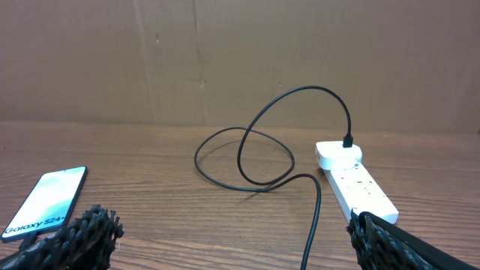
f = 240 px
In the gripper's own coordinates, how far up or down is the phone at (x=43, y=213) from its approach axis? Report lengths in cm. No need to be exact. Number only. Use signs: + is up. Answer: -18
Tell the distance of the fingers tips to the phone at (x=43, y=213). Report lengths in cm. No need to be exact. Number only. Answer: 40
